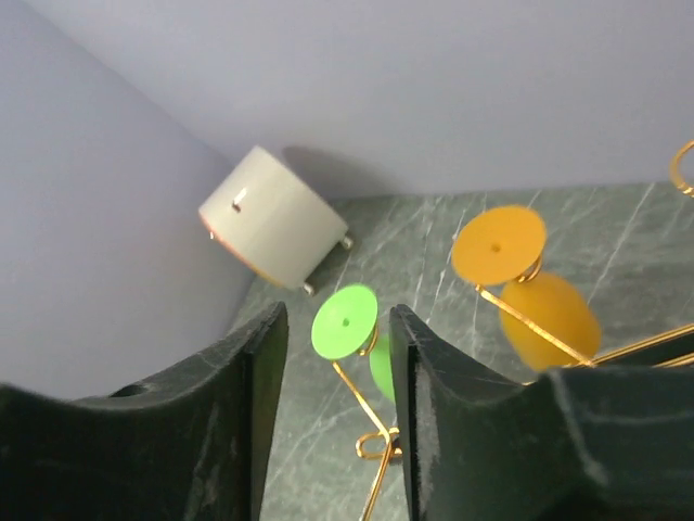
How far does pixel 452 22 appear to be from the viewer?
1.566 ft

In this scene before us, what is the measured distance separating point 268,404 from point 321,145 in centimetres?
74.8

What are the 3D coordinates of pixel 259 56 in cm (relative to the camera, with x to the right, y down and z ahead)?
(-14.6, -30.6, 64.8)

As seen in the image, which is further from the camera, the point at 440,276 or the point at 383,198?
the point at 383,198

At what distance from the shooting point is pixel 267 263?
743 millimetres

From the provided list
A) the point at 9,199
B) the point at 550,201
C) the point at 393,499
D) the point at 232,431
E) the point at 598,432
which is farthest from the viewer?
the point at 9,199

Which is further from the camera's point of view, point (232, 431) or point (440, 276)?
point (440, 276)

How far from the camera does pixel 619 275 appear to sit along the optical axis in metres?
0.542

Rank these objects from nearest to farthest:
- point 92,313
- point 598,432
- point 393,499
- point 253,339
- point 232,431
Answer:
point 598,432 < point 232,431 < point 253,339 < point 393,499 < point 92,313

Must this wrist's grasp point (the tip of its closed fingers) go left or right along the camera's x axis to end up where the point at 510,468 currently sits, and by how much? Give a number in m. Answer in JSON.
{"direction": "right", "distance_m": 0.018}

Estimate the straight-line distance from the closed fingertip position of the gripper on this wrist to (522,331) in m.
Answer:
0.278

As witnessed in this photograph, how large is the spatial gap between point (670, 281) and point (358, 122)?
0.494 metres

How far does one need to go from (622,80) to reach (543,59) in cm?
8.8

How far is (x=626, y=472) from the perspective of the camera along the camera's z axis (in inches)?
1.16

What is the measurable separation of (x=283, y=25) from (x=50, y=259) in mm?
579

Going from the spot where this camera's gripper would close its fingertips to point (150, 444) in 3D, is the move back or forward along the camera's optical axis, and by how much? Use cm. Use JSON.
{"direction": "back", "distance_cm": 9.9}

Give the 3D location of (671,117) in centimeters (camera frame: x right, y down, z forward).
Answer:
(36.2, -16.0, 48.2)

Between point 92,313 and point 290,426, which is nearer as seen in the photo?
point 290,426

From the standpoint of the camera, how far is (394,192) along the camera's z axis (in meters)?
0.872

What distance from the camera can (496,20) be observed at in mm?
455

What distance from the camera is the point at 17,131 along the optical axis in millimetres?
713

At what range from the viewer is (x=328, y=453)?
668 millimetres

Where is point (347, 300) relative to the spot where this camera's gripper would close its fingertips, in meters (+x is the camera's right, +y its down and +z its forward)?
(-0.004, 0.024, 0.258)

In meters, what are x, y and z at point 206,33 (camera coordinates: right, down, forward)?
(-0.226, -0.340, 0.641)

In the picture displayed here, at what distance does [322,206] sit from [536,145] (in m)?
0.355

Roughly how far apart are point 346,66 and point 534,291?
41.8 cm

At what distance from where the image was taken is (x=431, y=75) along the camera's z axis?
56.0 centimetres
